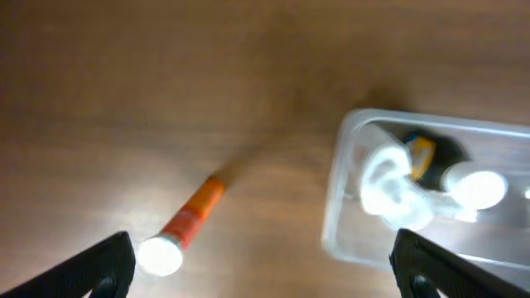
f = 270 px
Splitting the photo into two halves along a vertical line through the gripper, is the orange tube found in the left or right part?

Left

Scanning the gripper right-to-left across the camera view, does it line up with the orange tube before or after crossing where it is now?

After

